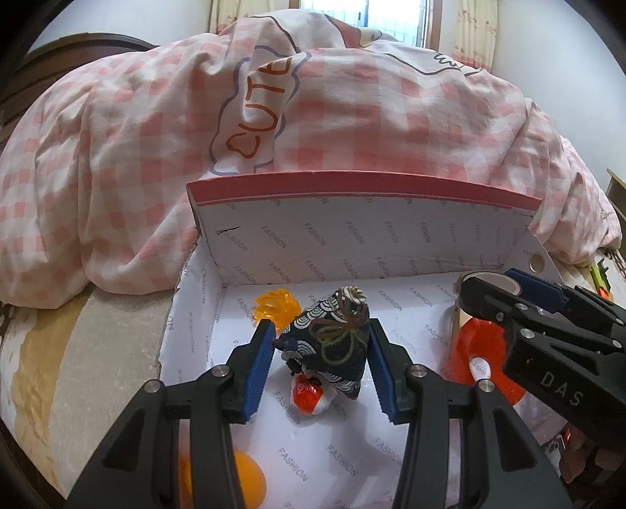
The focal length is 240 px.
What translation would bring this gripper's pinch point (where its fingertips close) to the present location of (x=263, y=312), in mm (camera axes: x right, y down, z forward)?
(-35, -2, 21)

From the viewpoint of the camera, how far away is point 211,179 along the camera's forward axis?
115 millimetres

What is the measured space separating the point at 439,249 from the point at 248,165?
16.2 cm

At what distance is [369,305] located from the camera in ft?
0.56

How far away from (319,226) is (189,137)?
4.59 inches

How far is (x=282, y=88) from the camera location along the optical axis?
0.14 metres

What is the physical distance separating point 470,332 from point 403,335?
4.7 cm

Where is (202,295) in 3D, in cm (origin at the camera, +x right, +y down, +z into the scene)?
(-7.3, 2.1, 14.0)

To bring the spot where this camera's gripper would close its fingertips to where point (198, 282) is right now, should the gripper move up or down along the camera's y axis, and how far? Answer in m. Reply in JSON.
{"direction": "up", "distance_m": 0.022}

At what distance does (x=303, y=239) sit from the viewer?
154mm

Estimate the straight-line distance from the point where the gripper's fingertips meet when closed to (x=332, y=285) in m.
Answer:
0.06

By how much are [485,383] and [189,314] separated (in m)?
0.14

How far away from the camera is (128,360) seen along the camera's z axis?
12.5 cm

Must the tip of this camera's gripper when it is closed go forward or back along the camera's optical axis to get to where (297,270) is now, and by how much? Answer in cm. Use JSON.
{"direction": "forward", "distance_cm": 4.3}

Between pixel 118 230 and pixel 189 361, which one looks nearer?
pixel 189 361

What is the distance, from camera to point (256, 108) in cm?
14.6

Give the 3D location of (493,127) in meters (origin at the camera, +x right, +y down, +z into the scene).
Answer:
(0.153, -0.118, 0.142)

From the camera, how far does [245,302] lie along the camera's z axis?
0.554 ft

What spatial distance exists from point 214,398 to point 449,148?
20.4cm

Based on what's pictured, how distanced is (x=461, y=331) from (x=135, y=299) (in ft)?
0.84

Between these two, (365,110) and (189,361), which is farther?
(365,110)

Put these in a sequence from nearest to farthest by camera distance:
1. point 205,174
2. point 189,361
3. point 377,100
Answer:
point 189,361
point 377,100
point 205,174

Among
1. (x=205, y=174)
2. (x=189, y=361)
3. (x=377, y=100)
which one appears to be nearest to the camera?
(x=189, y=361)

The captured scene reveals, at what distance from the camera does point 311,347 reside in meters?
0.10

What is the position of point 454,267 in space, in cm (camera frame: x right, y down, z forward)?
(12.1, 0.4, 18.8)

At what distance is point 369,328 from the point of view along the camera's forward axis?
0.340 ft
